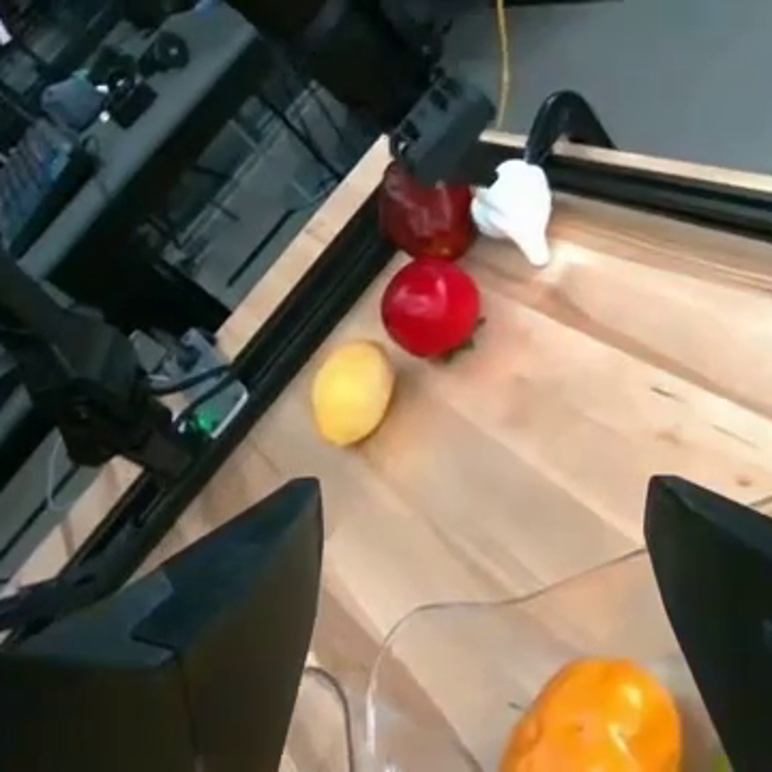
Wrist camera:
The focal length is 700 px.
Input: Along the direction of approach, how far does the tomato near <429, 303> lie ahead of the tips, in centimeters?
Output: About 37.5 centimetres
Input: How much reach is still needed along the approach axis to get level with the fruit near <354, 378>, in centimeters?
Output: About 36.8 centimetres
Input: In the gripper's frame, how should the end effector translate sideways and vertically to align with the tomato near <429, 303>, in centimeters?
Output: Left: 1.1 centimetres, then down: 5.7 centimetres
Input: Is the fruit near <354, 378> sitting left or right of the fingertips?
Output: Left
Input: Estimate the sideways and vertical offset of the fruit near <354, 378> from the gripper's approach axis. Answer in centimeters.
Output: Left: 6.4 centimetres, then down: 11.0 centimetres
